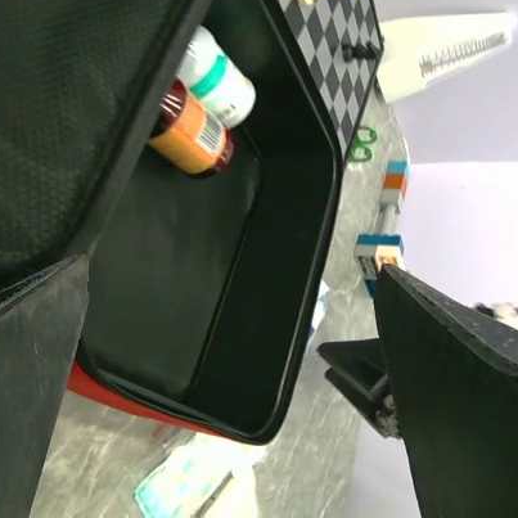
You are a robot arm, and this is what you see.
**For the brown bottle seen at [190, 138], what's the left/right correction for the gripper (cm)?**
3.3cm left, approximately.

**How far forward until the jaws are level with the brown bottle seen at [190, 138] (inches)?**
Close to 6.1in.

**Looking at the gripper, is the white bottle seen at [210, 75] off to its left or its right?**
My answer: left.

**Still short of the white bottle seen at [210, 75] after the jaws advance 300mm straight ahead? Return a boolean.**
false

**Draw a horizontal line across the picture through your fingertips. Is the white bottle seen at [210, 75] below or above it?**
In the picture, the white bottle seen at [210, 75] is above the fingertips.

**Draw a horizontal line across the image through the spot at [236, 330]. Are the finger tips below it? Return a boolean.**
False.

